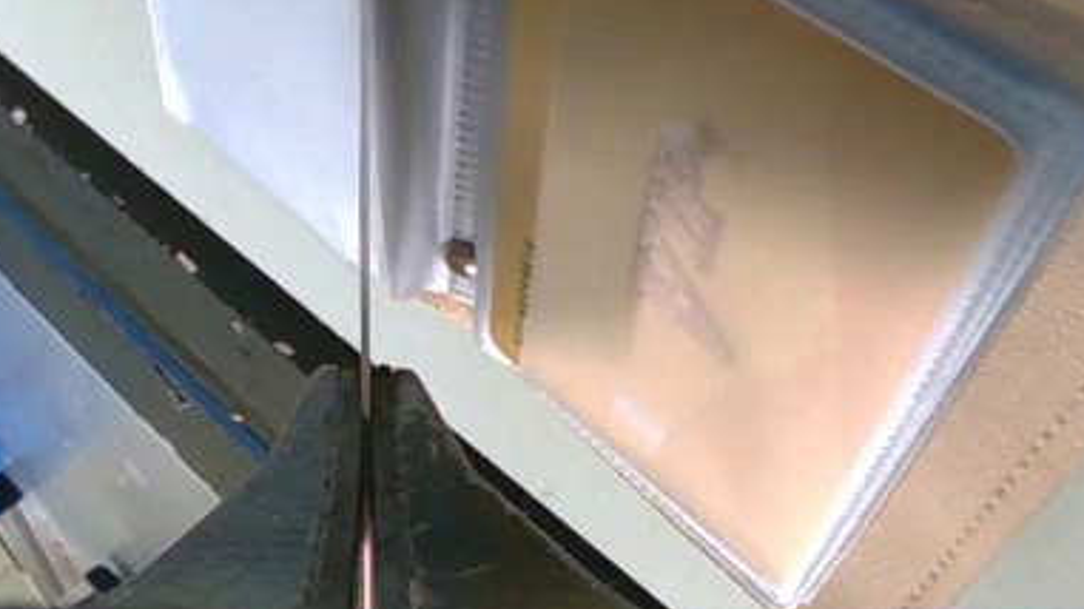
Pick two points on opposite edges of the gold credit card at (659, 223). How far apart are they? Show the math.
Physical size ~ 5.5 cm
Opposite edges: (503, 132), (914, 372)
Size in the image = sqrt((914 - 503)**2 + (372 - 132)**2) = 476 px
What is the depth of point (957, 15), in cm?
10.2
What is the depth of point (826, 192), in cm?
11.8
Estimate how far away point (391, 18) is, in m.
0.155
